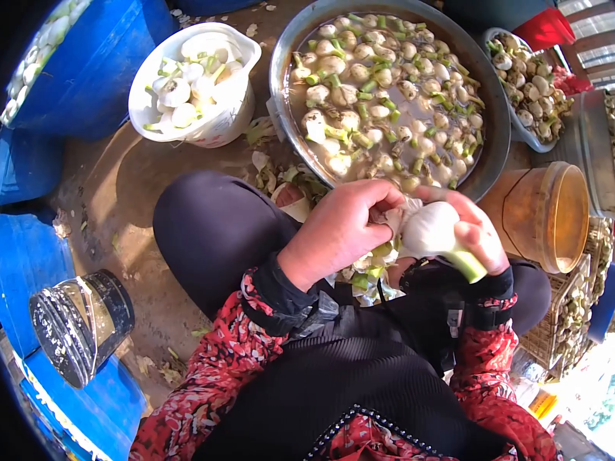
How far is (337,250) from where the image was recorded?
207 mm

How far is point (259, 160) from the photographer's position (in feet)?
1.935

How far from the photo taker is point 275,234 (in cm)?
29.2

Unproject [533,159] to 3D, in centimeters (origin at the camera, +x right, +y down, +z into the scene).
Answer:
(91.5, -30.4, 60.0)

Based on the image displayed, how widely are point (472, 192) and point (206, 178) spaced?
620mm

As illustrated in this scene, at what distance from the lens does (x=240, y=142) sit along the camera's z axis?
603mm

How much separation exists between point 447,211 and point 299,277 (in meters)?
0.166

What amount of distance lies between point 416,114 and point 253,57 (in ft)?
1.271

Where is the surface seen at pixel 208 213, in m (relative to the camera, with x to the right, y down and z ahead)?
(-0.100, -0.017, 0.222)

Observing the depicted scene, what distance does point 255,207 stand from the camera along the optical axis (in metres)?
0.266

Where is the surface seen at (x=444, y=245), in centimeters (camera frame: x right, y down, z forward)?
(13.9, 1.5, 21.0)

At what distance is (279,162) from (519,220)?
660mm

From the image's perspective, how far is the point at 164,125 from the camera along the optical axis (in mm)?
384

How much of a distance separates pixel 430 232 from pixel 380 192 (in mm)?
65

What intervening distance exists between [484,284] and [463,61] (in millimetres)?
643

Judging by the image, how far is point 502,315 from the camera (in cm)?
21.7

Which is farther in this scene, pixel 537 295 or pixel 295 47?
pixel 295 47

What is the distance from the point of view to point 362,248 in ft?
0.714

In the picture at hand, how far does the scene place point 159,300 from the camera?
2.166ft
